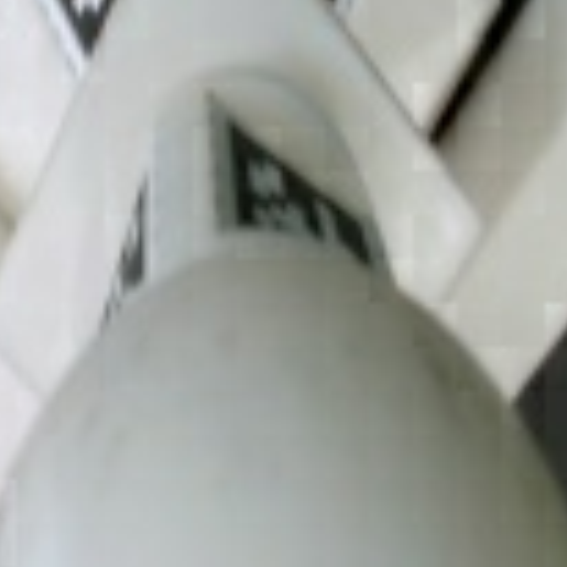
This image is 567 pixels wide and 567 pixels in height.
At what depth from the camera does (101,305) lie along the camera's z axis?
0.134 metres

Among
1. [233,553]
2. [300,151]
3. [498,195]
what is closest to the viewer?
[233,553]

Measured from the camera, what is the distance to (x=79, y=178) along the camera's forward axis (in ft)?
0.424

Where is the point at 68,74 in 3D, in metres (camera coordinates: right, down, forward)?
(-0.045, -0.024, 0.176)

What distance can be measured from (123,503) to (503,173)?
0.131 meters

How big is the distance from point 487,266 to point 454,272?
0.040m

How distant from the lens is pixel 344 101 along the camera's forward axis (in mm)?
130

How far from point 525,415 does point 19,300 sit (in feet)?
0.459

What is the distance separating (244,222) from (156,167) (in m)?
0.017

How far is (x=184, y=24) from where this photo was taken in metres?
0.125

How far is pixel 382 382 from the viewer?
0.066 m

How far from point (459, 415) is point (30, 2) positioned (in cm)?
13.0

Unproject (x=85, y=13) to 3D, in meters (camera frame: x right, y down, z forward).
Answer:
(-0.039, -0.030, 0.168)

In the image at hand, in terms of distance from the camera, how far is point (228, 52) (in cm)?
12.6

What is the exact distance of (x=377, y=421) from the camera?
0.211 ft

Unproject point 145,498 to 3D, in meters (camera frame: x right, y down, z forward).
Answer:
(-0.010, 0.009, 0.061)

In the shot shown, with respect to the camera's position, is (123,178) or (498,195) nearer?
(123,178)

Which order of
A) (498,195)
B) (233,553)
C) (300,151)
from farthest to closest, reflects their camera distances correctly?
(498,195) → (300,151) → (233,553)

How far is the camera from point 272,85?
0.400 feet

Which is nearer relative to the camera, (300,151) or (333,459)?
(333,459)

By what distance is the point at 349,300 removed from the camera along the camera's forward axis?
0.235 feet

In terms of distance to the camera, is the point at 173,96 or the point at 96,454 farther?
the point at 173,96
